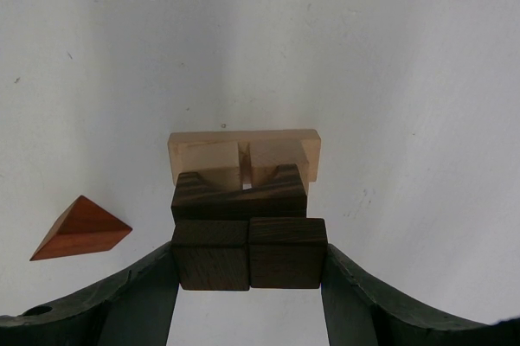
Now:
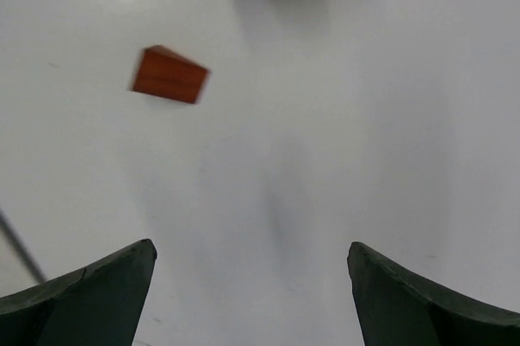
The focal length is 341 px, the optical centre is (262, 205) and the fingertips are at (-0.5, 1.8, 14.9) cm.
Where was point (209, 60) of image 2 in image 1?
[132, 219]
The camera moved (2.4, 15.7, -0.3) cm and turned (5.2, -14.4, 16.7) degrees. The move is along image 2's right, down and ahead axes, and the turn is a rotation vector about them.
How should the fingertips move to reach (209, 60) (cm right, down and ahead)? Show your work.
Match in image 1: (132, 219)
Lens distortion: small
Corrected for the turn = (132, 219) rotated by (-5.2, 14.4, -16.7) degrees = (235, 271)
Disparity in y = 271 - 60 = 211 px
Pixels from centre = 271 - 205 = 66 px
Depth = (focal length * move down - pixels from centre * move ahead) / disparity = (341 * 15.7 - 66 * (-0.3)) / 211 = (5353.7 - (-19.8)) / 211 = 5373.5 / 211 = 25.5 cm
Right of the camera = (x - centre x) * depth / focal length = (209 - 262) * 25.5 / 341 = -4.0 cm
Down from the camera = (y - centre y) * depth / focal length = (60 - 205) * 25.5 / 341 = -10.8 cm
From the fingertips = (right, down, depth) - fingertips = (-4.0, -10.8, 25.5) - (-0.5, 1.8, 14.9) = (-3.5, -12.6, 10.6) cm
Between the fingers? no
